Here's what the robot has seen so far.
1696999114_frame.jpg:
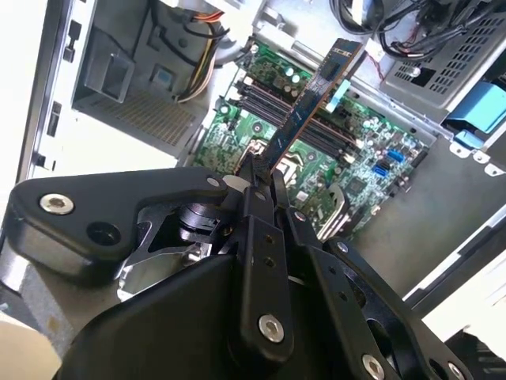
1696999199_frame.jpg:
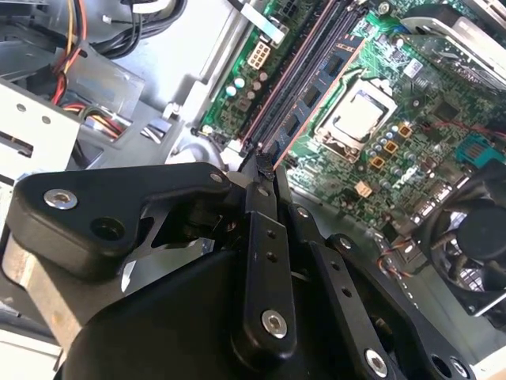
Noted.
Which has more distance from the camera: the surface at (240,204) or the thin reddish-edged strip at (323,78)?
The thin reddish-edged strip at (323,78) sits farther back.
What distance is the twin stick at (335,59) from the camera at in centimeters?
Depth: 15.1 centimeters.
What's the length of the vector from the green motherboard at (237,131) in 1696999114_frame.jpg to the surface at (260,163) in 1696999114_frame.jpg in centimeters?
They're about 21.8 centimeters apart.
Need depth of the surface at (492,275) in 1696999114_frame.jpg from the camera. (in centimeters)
It's about 50.1 centimeters away.
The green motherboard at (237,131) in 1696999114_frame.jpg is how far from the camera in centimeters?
It's roughly 37.1 centimeters from the lens.
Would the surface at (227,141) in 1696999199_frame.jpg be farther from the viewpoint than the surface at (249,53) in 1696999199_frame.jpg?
yes
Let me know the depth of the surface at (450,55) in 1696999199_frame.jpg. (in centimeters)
Roughly 21.0 centimeters.
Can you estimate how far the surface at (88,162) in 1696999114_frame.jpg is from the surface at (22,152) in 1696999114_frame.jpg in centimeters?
About 4.3 centimeters.
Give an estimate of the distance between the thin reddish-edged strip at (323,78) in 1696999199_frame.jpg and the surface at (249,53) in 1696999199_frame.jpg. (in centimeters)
11.9 centimeters
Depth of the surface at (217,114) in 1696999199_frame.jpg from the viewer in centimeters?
It's roughly 28.1 centimeters from the lens.
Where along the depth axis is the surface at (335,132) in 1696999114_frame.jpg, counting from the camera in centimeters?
34.9 centimeters, roughly.
